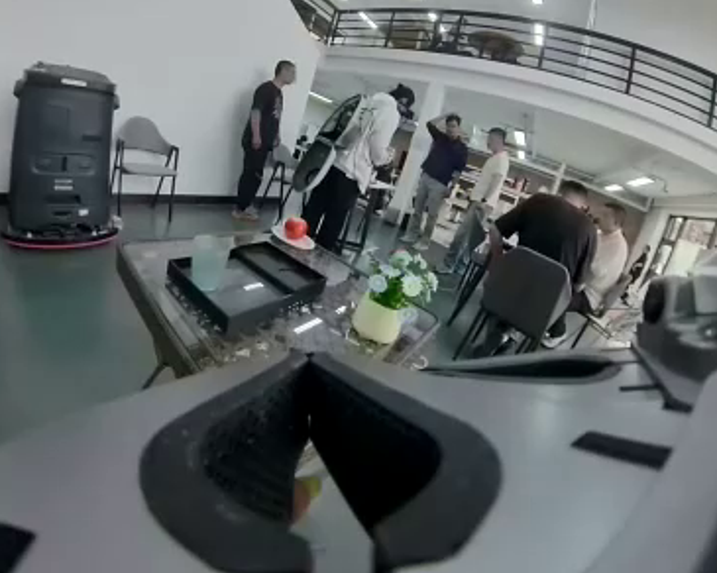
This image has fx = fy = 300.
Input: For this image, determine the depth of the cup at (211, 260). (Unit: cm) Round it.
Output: It's 52 cm away.
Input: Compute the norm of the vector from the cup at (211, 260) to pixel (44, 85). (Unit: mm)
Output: 1508 mm
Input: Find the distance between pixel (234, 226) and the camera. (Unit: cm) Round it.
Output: 249 cm or so.
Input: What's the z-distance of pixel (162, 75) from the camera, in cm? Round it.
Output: Close to 166 cm.
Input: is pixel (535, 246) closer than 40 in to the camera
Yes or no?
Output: no
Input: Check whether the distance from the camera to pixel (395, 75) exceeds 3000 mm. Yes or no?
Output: yes
